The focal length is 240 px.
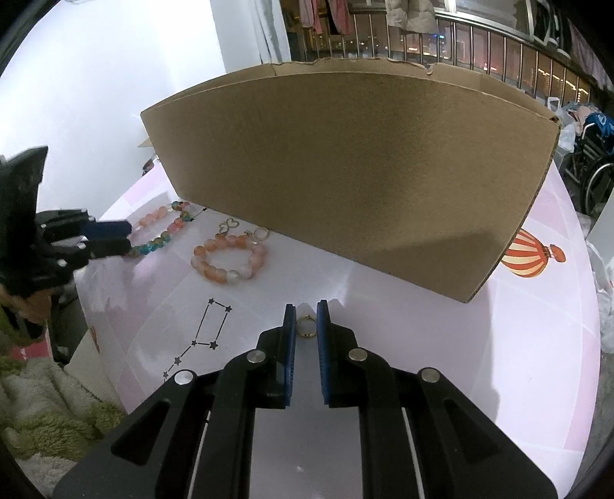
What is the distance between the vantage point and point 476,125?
53 mm

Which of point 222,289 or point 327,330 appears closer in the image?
point 327,330

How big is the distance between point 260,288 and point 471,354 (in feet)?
0.442

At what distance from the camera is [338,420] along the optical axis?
9.2 centimetres

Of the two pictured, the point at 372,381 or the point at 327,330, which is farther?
the point at 327,330

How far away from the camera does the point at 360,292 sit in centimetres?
13.6

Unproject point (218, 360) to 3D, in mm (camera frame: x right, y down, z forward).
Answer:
(-49, 61, 121)

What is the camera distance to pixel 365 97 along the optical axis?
0.069 m

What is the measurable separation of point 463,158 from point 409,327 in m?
0.091

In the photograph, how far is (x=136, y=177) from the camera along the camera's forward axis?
1.252m

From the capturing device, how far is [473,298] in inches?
4.63

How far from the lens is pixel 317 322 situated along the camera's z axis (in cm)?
10.6

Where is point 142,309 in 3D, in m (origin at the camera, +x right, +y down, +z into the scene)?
(-0.128, 0.044, 0.151)

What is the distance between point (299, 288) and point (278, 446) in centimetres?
9.4

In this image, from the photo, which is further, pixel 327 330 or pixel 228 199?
pixel 228 199

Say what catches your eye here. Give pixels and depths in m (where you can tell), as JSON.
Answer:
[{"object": "railing", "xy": [480, 42]}, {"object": "orange bead bracelet", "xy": [230, 263]}, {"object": "small gold ring", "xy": [306, 327]}, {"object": "pink table", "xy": [422, 346], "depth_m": 0.108}, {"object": "big cardboard box", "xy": [345, 173], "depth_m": 0.103}, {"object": "green fuzzy sleeve", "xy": [46, 403]}]

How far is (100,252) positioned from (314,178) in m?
0.188

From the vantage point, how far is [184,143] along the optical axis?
154mm
